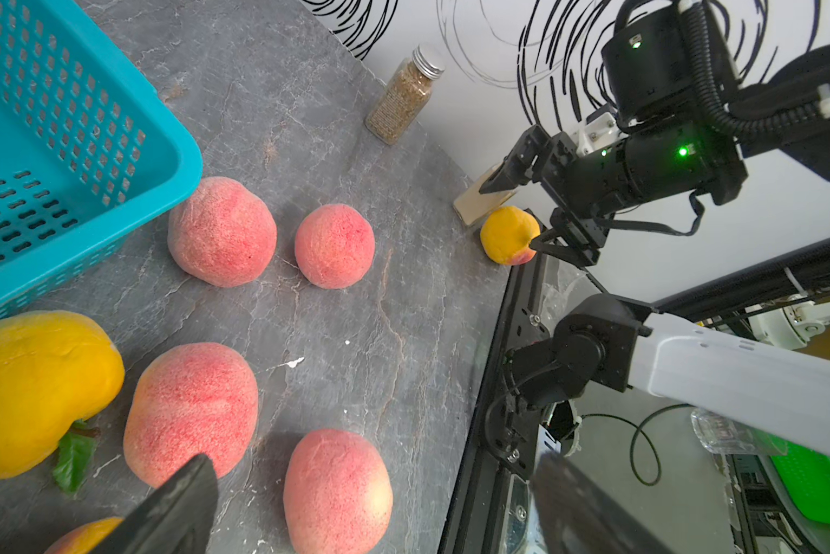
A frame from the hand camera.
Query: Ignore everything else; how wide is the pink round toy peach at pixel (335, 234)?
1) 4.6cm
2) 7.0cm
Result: 2)
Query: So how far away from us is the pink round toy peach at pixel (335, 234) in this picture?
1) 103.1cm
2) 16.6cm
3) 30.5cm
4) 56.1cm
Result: 3)
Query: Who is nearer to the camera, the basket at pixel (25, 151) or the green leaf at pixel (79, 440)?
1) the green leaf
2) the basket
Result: 1)
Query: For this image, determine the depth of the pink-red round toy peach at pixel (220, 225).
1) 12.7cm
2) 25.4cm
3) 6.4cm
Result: 2)
